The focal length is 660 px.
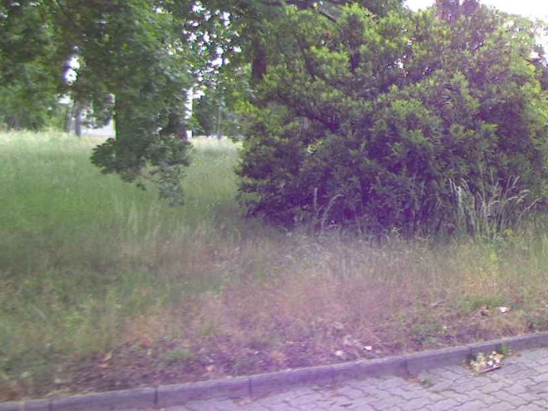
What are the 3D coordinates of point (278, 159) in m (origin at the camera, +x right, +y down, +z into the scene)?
(0.10, -0.72, 11.11)

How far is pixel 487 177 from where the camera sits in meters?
10.2

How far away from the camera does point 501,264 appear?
639 centimetres

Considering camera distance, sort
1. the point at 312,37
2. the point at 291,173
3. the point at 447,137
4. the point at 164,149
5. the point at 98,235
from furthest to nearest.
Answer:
1. the point at 312,37
2. the point at 291,173
3. the point at 447,137
4. the point at 98,235
5. the point at 164,149

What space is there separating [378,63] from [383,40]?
1.46 metres

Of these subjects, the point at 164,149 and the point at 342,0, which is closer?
the point at 164,149

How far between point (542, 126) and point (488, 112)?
3.83 ft

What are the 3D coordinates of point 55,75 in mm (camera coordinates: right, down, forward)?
(-2615, -1562, 8841)

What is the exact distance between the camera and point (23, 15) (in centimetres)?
846

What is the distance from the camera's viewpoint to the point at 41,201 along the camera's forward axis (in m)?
11.8

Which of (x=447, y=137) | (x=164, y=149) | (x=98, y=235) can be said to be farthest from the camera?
(x=447, y=137)

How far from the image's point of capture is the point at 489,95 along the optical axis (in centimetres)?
951

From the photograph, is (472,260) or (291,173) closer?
(472,260)

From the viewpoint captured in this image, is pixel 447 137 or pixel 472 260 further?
pixel 447 137

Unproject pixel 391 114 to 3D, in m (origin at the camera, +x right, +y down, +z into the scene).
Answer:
(1.67, -1.25, 9.36)

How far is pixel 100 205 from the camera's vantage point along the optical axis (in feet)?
36.4

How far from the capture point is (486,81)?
9996 millimetres

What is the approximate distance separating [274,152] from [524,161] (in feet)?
13.4

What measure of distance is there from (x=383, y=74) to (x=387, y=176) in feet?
7.67

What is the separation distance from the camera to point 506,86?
979 cm

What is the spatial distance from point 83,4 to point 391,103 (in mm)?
4011

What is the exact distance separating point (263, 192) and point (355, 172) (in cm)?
198

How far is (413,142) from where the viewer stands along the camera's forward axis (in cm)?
908
